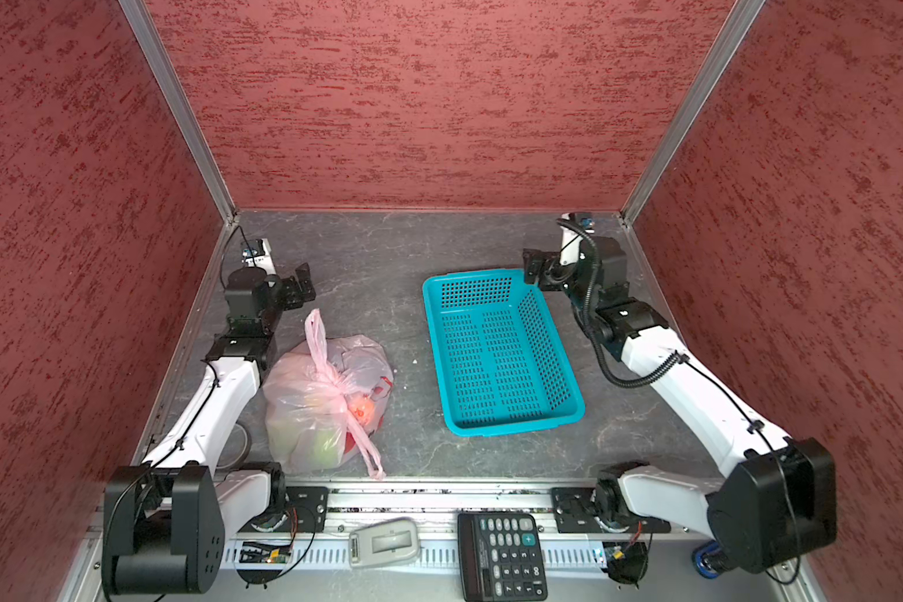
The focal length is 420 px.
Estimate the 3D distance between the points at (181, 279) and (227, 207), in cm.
28.8
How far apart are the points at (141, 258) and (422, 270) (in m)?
0.639
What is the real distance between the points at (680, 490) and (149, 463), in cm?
62.8
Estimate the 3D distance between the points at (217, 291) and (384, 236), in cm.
45.6
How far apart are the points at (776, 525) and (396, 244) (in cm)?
90.3
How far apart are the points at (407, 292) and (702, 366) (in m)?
0.664
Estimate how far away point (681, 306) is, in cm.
105.1
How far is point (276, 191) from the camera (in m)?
1.219
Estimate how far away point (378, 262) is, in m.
1.128
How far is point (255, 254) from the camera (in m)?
0.719
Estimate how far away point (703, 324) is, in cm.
96.2
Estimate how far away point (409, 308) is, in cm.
103.2
